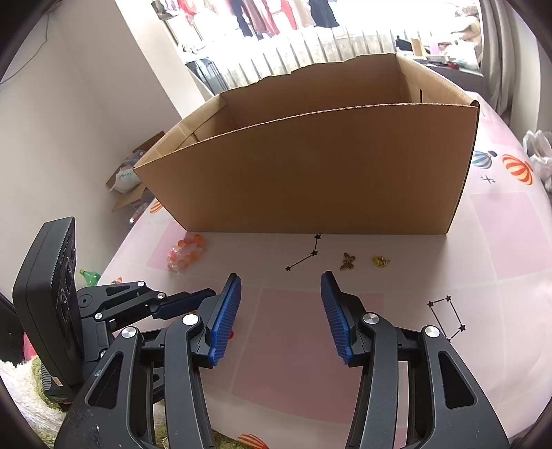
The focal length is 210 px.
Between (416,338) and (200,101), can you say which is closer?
(416,338)

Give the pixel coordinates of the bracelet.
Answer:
[186, 252]

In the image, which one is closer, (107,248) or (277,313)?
(277,313)

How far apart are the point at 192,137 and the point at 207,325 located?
0.872 feet

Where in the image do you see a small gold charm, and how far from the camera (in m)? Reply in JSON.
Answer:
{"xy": [380, 260], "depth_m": 0.151}

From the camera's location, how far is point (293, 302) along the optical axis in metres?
0.156

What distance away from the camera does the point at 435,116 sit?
7.4cm

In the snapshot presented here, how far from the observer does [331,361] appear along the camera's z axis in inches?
4.65

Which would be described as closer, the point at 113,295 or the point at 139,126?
the point at 113,295

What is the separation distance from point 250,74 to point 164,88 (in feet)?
4.166

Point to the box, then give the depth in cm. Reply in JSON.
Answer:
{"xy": [311, 172], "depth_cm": 13.2}

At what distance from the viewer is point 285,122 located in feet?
0.348

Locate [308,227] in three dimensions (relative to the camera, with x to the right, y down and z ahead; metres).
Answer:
(0.023, 0.000, 0.184)

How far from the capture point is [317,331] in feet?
0.444

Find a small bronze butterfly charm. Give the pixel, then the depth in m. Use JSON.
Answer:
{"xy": [347, 260], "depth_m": 0.162}

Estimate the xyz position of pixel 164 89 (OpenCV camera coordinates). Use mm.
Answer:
(-606, -710, 802)

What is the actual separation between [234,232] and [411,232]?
0.177m

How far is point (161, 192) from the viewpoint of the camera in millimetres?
202

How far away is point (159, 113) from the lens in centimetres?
90.9

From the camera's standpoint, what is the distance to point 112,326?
0.112 m

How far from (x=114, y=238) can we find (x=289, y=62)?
6.894ft
